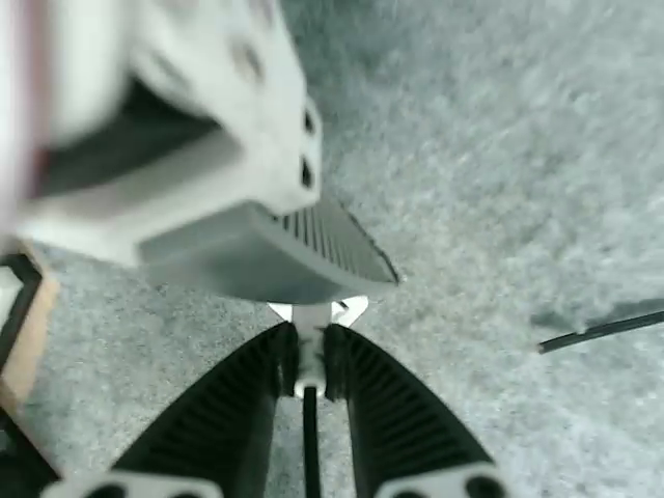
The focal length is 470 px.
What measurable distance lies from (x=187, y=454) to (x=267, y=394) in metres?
0.024

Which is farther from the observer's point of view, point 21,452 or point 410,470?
point 21,452

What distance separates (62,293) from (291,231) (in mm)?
158

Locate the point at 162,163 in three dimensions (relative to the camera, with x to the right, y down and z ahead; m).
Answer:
(-0.024, -0.012, 0.063)

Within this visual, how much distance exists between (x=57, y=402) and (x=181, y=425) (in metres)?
0.152

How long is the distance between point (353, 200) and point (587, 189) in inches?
4.02

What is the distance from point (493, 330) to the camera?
0.210 meters

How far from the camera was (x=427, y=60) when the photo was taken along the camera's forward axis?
18.9 cm

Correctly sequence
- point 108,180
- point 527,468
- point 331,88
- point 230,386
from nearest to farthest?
point 108,180 → point 230,386 → point 331,88 → point 527,468

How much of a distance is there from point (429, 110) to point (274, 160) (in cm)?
13.9

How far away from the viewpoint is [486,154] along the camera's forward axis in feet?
0.646

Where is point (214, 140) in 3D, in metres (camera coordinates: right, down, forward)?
(-0.017, -0.015, 0.062)

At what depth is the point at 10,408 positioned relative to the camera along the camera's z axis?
0.664 ft

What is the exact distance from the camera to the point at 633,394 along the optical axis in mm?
220

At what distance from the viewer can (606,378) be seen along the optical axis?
0.217 meters

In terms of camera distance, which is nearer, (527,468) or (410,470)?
(410,470)

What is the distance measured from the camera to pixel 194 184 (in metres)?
0.065

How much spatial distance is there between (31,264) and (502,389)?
0.210m

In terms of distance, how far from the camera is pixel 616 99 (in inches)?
7.84

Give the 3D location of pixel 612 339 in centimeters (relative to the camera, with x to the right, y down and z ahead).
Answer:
(12.3, 4.1, 21.5)

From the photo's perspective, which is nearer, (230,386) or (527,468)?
(230,386)

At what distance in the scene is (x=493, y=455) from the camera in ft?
0.723

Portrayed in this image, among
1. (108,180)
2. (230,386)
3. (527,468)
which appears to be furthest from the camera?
(527,468)
